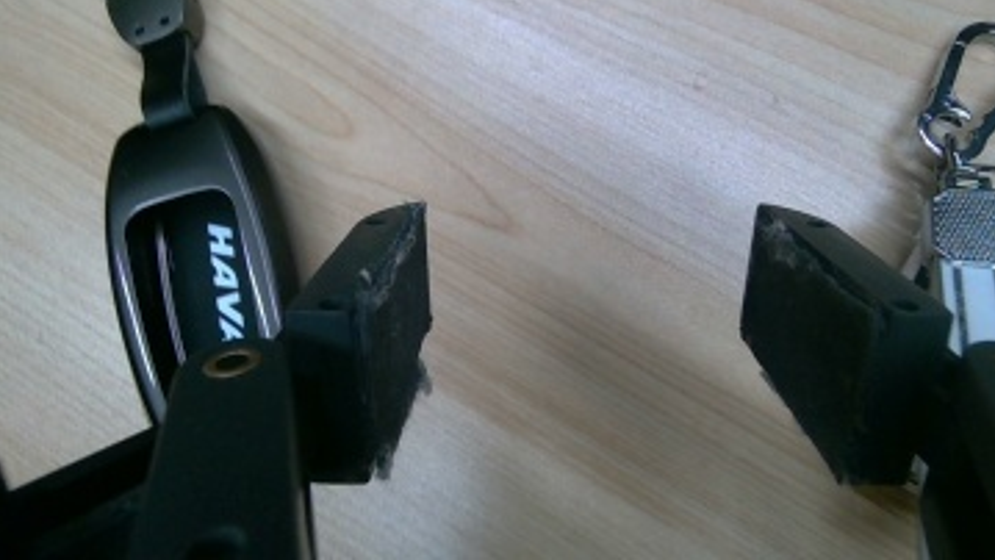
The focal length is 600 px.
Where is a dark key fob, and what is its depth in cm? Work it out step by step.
Position in the image: (200, 253)
Edge pixels: (110, 177), (252, 142)
Span in pixels = sqrt((252 - 110)**2 + (177 - 142)**2) = 146 px
Actual span ~ 3.2 cm
Depth = focal length * actual span / span in pixels = 600 * 3.2 / 146 = 13.2 cm
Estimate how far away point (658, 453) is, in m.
0.14
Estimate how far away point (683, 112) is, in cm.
15.3
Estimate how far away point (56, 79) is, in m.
0.16
